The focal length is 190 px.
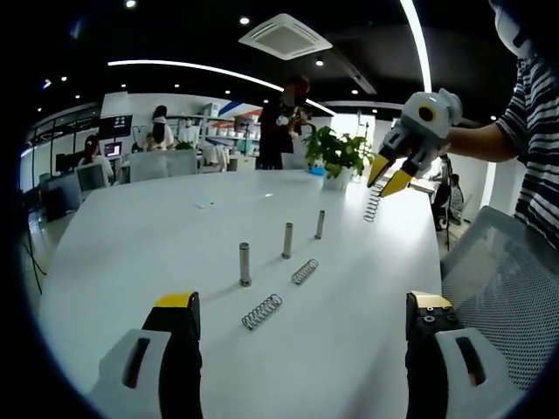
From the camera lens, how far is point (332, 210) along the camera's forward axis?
1.890 feet

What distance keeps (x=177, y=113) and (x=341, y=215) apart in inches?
193.47

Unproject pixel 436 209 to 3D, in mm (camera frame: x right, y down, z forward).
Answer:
(2429, -59, 2476)

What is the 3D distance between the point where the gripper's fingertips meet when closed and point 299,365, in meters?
0.076

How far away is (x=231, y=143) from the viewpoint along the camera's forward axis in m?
4.253

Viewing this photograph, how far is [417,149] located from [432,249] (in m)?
0.302

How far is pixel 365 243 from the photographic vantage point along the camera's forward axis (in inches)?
14.82

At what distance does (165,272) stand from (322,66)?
4.235 metres

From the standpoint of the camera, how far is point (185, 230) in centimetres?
32.5

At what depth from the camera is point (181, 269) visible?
8.54 inches

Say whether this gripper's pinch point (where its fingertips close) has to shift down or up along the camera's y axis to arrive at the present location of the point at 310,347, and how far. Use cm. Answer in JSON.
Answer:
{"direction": "down", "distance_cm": 7.1}

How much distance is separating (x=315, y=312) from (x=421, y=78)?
4233 millimetres

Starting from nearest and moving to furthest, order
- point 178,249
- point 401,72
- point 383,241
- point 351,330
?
1. point 351,330
2. point 178,249
3. point 383,241
4. point 401,72

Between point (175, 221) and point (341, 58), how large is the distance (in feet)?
12.093

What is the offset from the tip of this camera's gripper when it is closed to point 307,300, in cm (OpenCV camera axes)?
(1.3, 4.9, 9.1)

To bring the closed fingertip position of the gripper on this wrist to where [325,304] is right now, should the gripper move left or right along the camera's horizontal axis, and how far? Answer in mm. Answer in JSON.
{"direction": "right", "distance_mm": 34}

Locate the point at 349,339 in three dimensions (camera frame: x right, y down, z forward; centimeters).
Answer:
(5.8, 13.1, 15.2)

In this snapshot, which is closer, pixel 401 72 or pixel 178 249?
pixel 178 249

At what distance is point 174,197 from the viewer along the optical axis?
51.3 centimetres

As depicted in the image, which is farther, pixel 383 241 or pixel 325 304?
pixel 383 241

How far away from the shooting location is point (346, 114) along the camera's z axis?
492.8 centimetres

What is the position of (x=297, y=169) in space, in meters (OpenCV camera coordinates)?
(0.029, -0.385, 1.633)

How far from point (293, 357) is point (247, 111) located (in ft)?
18.368

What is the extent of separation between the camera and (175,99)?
327.2 cm

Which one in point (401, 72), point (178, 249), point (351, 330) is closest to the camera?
point (351, 330)

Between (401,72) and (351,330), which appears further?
(401,72)

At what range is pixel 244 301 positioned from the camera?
19.0 centimetres
